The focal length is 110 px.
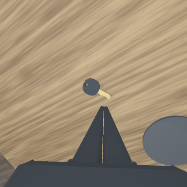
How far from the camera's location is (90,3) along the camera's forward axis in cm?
13.9

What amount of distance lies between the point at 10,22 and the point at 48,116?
6.07 inches

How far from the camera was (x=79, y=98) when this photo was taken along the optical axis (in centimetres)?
18.4

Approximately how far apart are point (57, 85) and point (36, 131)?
0.111 meters

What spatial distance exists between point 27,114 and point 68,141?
94mm

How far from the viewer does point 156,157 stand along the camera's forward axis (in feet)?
0.596

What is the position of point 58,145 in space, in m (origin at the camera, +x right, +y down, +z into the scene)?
(-0.070, 0.104, 0.228)

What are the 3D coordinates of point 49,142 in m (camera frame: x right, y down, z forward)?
(-0.088, 0.097, 0.230)

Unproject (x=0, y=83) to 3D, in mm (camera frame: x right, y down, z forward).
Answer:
(-163, -17, 211)

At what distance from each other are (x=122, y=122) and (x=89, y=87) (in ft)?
0.258

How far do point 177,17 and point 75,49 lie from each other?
5.24 inches

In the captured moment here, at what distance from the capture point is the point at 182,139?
161 millimetres

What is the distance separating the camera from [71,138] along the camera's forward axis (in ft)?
0.704

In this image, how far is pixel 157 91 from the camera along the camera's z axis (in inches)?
5.98

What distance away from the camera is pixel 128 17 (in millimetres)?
134

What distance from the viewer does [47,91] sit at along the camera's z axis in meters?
0.194

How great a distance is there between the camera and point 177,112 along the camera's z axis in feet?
0.508
